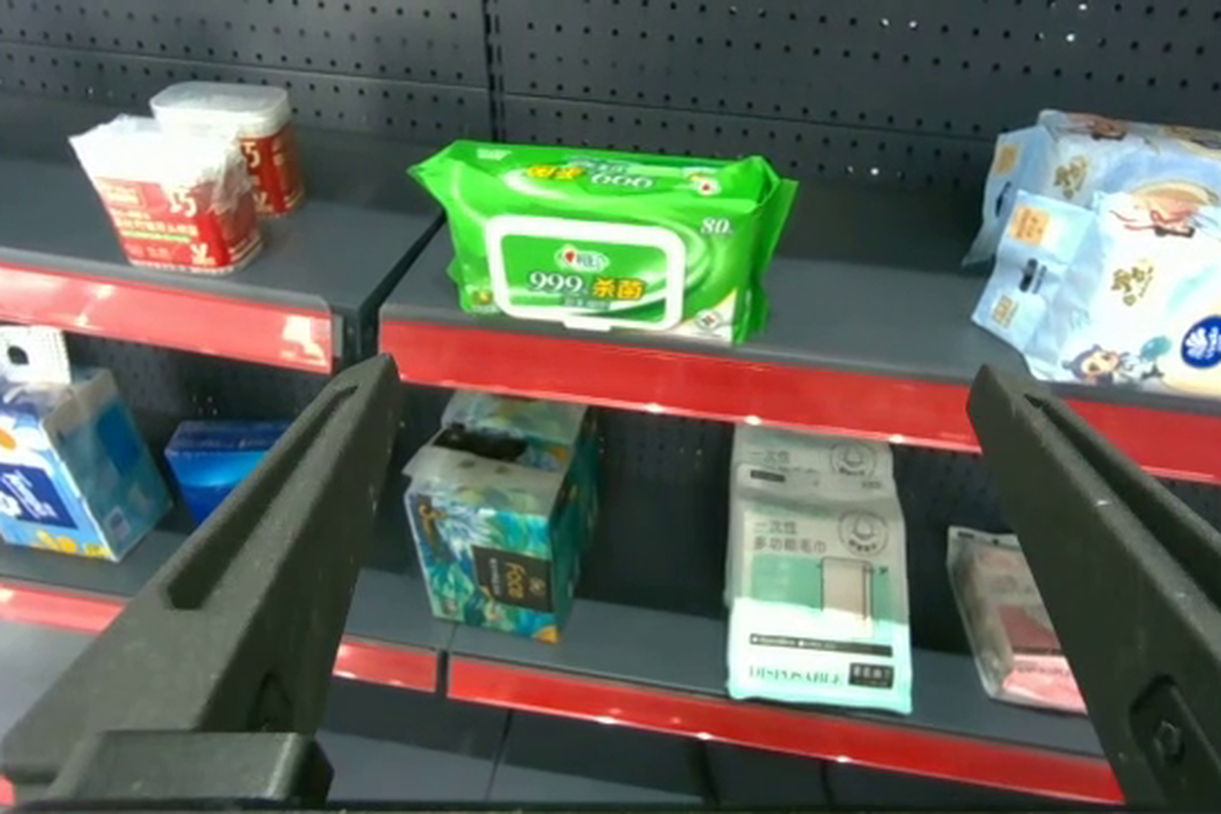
<question>Is the red shelf lip at (116,308) or is the green wipes pack at (607,238) the farther one from the camera?
(a) the red shelf lip
(b) the green wipes pack</question>
<answer>(a) the red shelf lip</answer>
<question>How wide must the gripper open to fit around the green wipes pack at (607,238)?
(a) 0.054 m
(b) 0.104 m
(c) 0.391 m
(d) 0.201 m</question>
<answer>(b) 0.104 m</answer>
<question>Give me the longest visible dimension of the green wipes pack at (607,238).
(a) 0.188 m
(b) 0.395 m</question>
<answer>(a) 0.188 m</answer>
